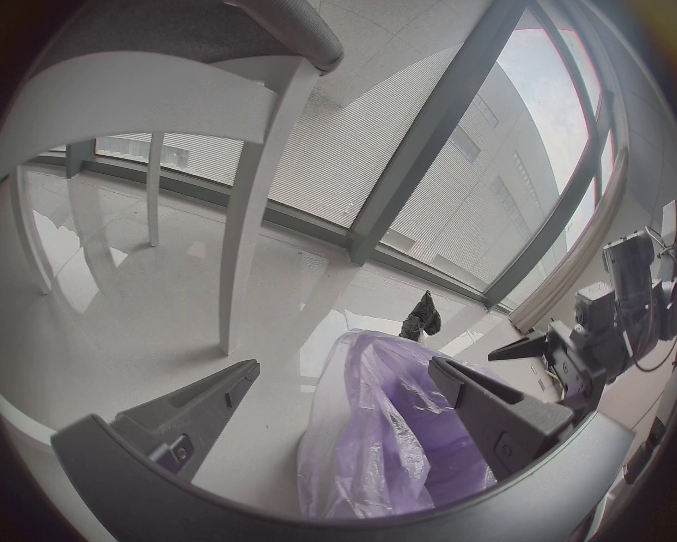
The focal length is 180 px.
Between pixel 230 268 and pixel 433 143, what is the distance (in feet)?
2.266

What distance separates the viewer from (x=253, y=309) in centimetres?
40.5

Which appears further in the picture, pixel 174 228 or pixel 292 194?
pixel 292 194

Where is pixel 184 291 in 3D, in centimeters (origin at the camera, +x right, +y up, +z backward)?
(-35.3, -4.6, -33.8)

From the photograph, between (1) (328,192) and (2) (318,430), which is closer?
(2) (318,430)

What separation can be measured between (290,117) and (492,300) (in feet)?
5.924

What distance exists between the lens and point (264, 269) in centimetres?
51.4

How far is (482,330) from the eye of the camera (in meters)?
0.938

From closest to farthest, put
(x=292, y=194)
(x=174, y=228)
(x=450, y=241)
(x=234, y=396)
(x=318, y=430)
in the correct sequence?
1. (x=234, y=396)
2. (x=318, y=430)
3. (x=174, y=228)
4. (x=292, y=194)
5. (x=450, y=241)

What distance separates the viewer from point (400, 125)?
22.55 inches

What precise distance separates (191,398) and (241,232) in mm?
140

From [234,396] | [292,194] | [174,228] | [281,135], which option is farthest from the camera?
[292,194]

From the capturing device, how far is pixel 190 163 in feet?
1.753

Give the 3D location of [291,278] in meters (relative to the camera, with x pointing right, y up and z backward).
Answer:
(-0.143, -0.023, -0.541)

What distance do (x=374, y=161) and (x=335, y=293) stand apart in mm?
547

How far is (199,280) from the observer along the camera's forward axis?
377 mm

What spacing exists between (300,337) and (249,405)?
19.0 cm

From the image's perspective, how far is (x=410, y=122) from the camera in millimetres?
566

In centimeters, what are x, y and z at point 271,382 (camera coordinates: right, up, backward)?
(-13.0, -21.3, -30.3)

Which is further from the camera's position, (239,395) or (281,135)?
(281,135)

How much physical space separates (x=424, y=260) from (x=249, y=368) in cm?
110.7

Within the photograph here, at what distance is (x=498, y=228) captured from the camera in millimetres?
930

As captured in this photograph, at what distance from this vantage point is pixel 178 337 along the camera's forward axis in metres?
0.266
